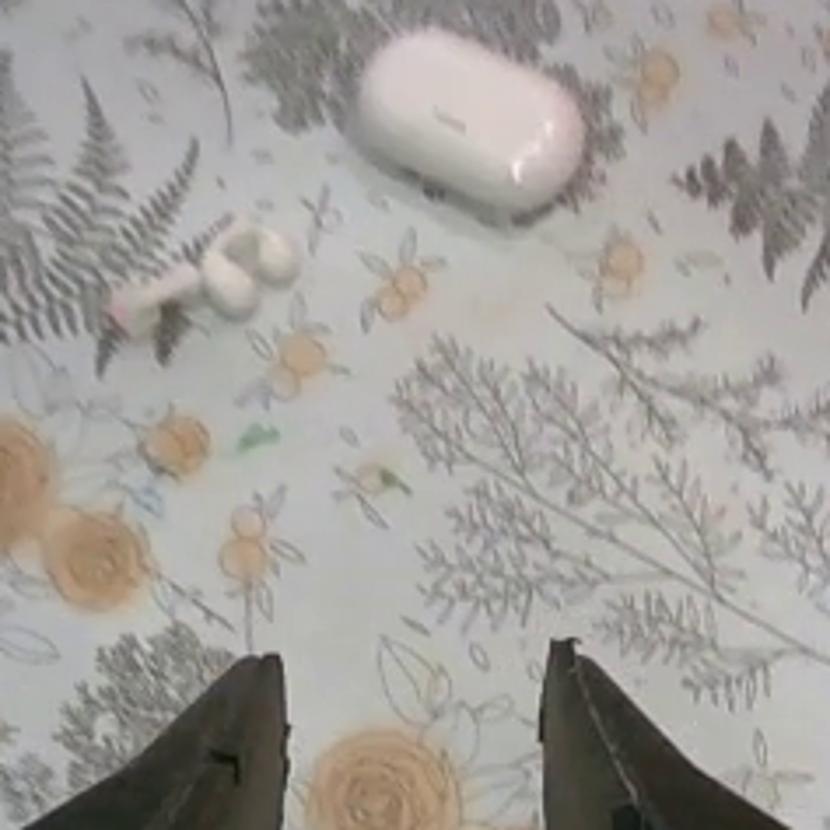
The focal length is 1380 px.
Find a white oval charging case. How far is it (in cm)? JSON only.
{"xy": [450, 113], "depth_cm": 37.8}
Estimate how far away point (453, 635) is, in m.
0.370
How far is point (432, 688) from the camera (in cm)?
36.8
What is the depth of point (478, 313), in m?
0.390
